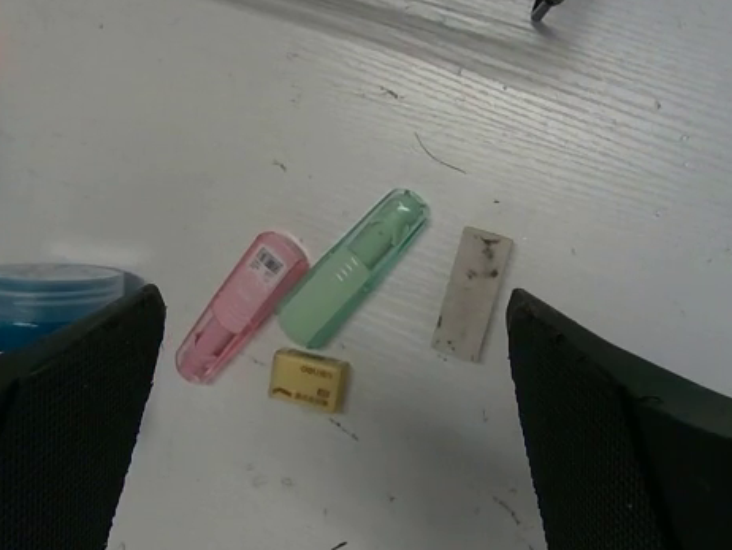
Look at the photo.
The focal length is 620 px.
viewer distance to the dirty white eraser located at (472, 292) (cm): 26.7
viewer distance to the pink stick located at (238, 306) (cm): 28.6
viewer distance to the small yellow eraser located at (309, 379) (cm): 27.8
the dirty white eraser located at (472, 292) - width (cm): 2.1
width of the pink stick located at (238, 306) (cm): 2.6
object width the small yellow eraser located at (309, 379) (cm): 2.3
